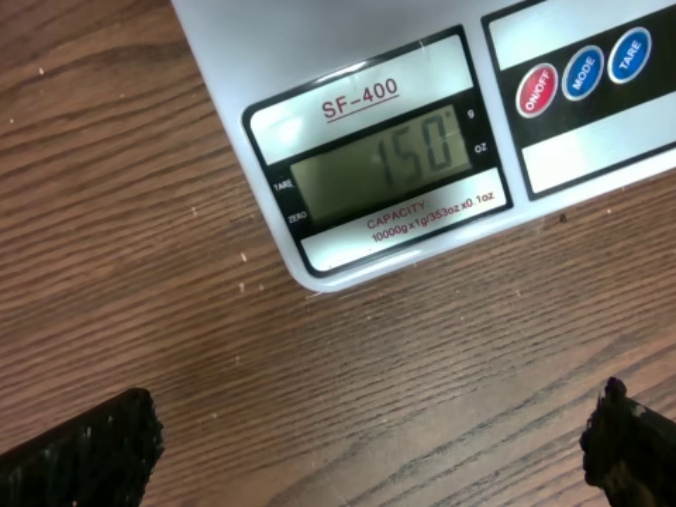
**width of the display seen at (368, 173)? Give it in cm.**
about 2.0 cm

**how long is the display seen at (368, 173)
Give it in cm.**
about 5.1 cm

